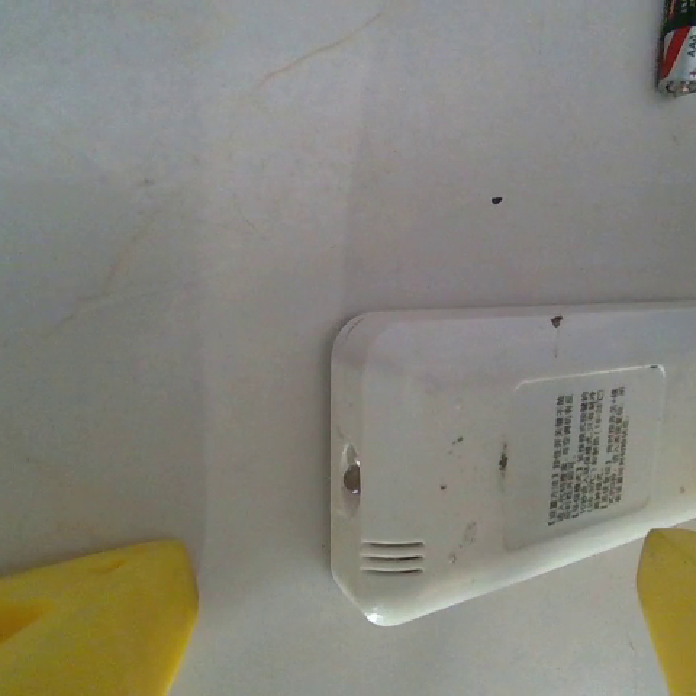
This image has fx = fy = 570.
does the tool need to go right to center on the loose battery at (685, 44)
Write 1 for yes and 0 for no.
1
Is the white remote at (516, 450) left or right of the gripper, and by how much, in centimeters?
1.9 right
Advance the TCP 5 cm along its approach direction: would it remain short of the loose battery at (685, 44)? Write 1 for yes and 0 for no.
1
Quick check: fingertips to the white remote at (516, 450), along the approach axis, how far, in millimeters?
13
